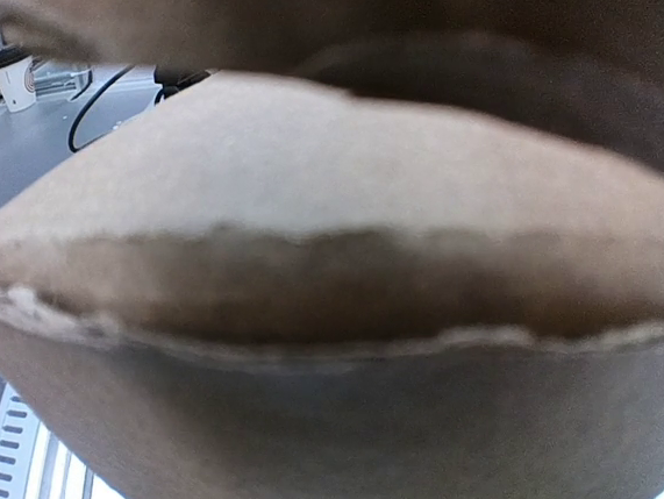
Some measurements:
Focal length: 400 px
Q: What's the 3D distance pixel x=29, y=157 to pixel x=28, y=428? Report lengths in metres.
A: 0.385 m
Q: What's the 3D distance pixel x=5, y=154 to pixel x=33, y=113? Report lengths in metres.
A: 0.152 m
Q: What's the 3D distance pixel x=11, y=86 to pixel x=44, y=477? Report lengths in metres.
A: 0.680 m
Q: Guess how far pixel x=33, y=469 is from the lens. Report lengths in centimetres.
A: 15.9 cm
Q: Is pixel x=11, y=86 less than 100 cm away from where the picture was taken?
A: yes
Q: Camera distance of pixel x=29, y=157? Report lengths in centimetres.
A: 40.5 cm
